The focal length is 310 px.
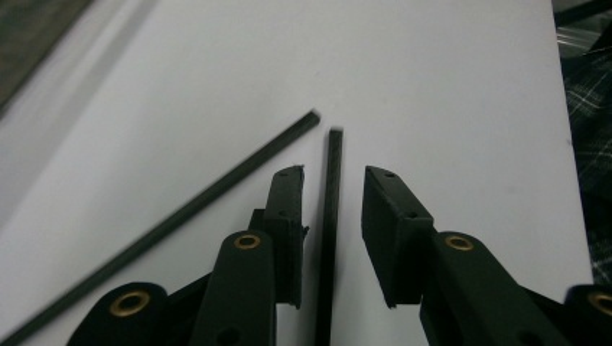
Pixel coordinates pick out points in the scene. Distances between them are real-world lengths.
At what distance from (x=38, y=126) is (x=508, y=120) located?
22.3 cm

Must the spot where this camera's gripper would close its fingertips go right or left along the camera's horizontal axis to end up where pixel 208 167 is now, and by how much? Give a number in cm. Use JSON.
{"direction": "left", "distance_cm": 5.2}

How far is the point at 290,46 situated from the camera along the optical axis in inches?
6.56

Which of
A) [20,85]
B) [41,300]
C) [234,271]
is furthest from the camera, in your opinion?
[20,85]

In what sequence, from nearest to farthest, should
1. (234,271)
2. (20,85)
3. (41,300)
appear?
(234,271) < (41,300) < (20,85)

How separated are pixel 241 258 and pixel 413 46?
0.157m

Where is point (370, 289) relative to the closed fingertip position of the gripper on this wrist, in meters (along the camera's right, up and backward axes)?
(0.014, -0.038, -0.007)

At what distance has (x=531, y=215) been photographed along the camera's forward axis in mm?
136

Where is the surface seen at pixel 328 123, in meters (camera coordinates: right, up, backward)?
(0.011, 0.023, -0.149)

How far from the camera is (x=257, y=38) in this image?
0.550 ft

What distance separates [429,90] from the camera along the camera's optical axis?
0.161 metres

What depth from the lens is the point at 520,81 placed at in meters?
0.167

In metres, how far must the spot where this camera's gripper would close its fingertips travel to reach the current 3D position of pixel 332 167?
0.028

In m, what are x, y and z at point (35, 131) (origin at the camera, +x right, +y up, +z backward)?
(-0.119, 0.018, -0.137)

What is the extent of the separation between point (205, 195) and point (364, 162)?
0.071 metres

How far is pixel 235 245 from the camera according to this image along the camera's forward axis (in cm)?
6.9

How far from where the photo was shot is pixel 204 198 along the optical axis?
0.426 feet

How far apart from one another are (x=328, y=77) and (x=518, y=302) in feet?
0.435

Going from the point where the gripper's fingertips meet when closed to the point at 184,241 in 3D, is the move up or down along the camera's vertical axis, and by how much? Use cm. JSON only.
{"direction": "down", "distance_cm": 2.1}

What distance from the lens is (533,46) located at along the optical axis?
0.179 meters

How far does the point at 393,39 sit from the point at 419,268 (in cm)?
14.4

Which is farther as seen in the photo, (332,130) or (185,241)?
(332,130)

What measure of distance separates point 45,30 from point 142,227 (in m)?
0.109

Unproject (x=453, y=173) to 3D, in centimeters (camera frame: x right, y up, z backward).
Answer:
(6.8, -0.1, -14.2)

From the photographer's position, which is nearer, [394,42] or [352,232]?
[352,232]

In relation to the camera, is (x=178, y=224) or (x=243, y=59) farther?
(x=243, y=59)

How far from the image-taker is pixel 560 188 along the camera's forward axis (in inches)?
5.62
